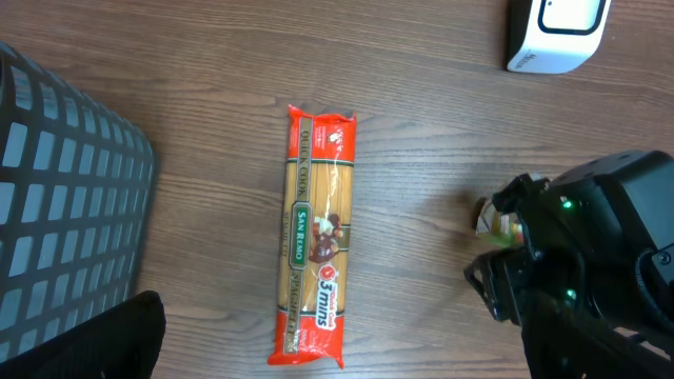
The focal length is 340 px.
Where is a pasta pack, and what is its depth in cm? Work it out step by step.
Pixel: (321, 146)
Opposite edges: (282, 235), (348, 239)
Size in pixels = sqrt((348 - 282)**2 + (239 - 235)**2) = 66 px
Physical size ~ 8.1 cm
Distance from the camera = focal length * physical size / size in pixels = 340 * 8.1 / 66 = 41.7 cm
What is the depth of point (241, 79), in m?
0.448
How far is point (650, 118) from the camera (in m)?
0.457
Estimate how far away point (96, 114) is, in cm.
29.7
